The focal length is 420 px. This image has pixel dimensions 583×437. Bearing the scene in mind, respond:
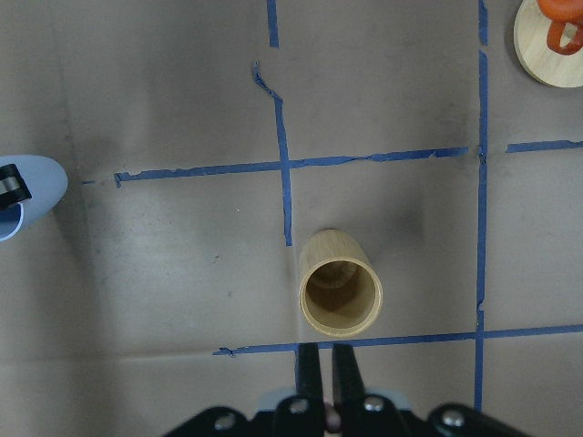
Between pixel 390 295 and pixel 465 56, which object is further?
pixel 390 295

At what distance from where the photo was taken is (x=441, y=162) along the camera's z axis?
0.503m

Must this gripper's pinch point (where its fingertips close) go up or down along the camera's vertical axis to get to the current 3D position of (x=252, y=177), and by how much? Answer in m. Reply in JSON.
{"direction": "up", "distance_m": 0.107}

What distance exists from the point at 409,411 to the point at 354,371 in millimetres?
23

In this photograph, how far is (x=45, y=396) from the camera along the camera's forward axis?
57.5 cm

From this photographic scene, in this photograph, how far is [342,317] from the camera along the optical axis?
441 millimetres

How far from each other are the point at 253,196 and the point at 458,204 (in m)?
0.250

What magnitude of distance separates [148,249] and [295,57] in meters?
0.295

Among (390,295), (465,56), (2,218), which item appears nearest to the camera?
(2,218)

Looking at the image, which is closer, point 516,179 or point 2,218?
point 2,218

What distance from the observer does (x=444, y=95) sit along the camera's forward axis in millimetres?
487

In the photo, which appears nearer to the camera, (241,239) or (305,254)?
(305,254)

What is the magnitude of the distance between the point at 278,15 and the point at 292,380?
17.90 inches

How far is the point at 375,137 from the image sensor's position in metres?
0.498

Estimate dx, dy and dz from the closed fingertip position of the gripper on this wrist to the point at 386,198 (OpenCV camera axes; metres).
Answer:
(0.098, -0.080, 0.353)

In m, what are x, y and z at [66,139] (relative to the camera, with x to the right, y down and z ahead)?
(-0.277, -0.091, 0.503)

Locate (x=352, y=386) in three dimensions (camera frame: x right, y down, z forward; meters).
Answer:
(0.017, 0.051, 0.125)

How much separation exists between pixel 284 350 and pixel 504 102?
1.337ft

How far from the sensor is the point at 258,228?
52.2 cm

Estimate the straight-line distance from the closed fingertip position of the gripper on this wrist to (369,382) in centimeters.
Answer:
44.4

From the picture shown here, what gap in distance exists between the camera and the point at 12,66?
1.598ft

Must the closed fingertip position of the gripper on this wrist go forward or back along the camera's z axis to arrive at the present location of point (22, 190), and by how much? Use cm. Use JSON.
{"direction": "forward", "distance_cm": 20.6}

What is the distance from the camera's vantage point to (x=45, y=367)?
566 mm

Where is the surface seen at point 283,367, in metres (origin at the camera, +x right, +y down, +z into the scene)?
(-0.018, 0.202, 0.560)

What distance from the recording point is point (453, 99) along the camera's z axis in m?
0.488

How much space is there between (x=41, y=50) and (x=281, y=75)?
0.279 metres

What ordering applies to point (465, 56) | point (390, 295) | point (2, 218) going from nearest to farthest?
point (2, 218) → point (465, 56) → point (390, 295)
